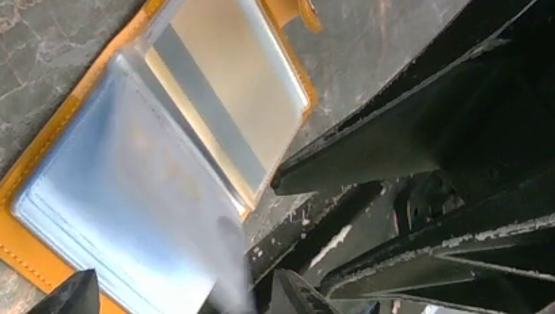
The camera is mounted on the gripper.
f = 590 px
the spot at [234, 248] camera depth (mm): 260
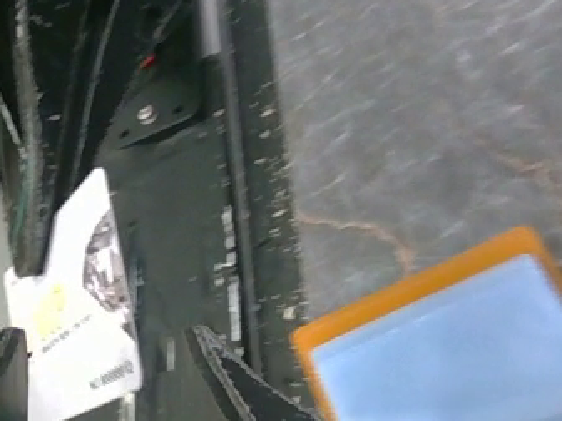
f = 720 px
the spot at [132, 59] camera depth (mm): 183
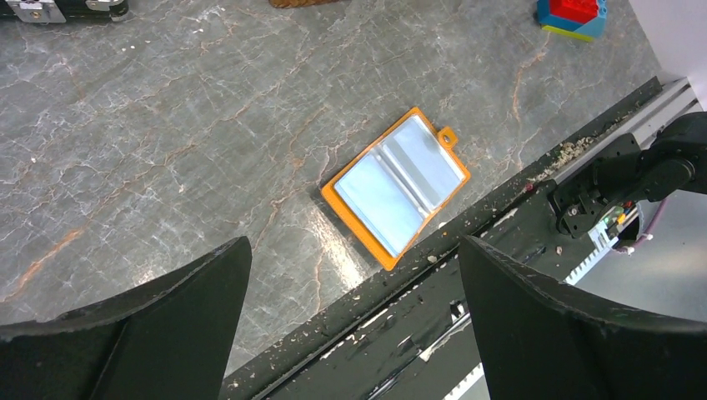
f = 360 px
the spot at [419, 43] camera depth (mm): 422
